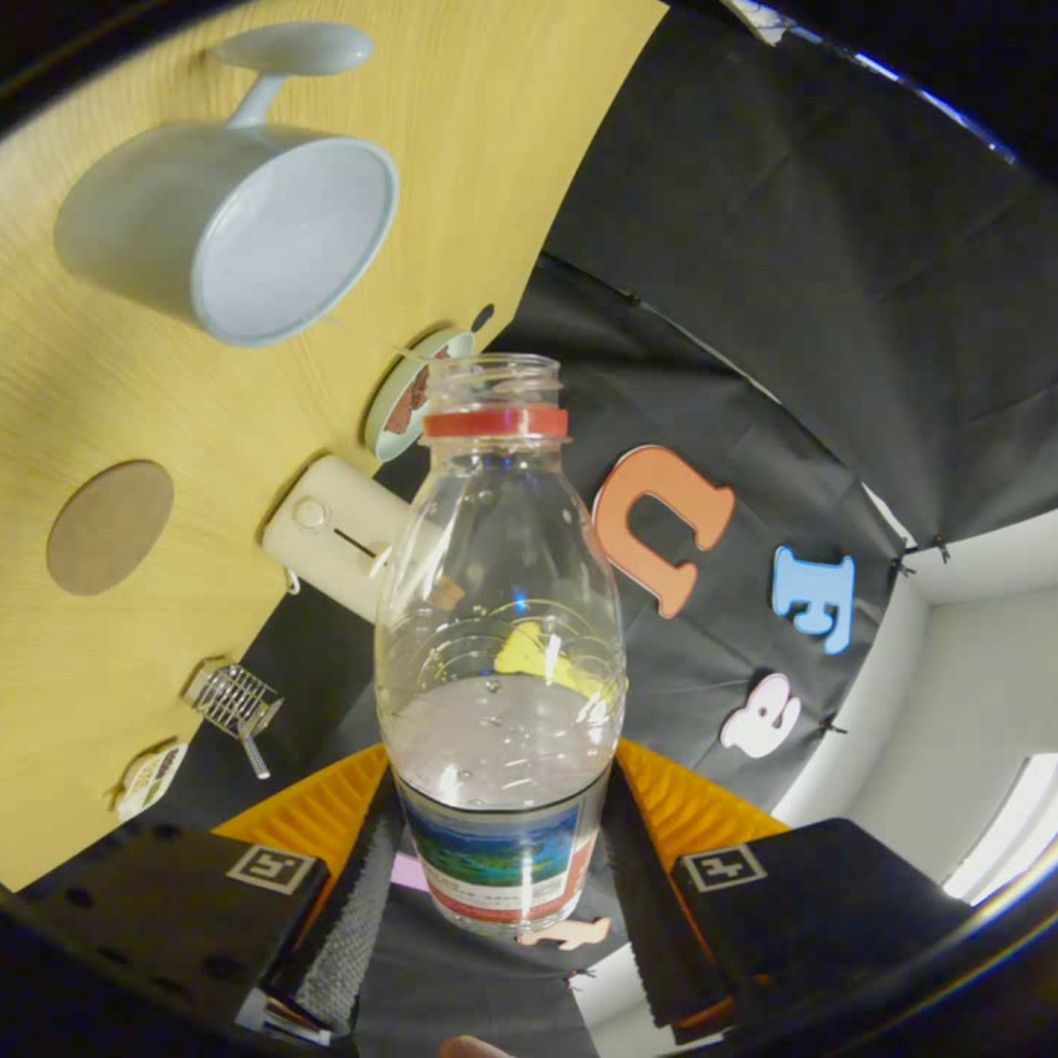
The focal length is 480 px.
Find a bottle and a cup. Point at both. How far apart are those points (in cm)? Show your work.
Bottle: pixel (503, 685), depth ≈ 9.5 cm
Cup: pixel (234, 274), depth ≈ 10.0 cm
Difference across the image ≈ 14.3 cm
Depth difference = 10.0 - 9.5 = 0.5 cm
Straight-line distance = sqrt(difference across the image^2 + depth difference^2) = sqrt(14.3^2 + 0.5^2) = 14.3 cm
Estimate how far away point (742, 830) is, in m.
0.077
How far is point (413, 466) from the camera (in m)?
0.784
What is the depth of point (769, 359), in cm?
92.8
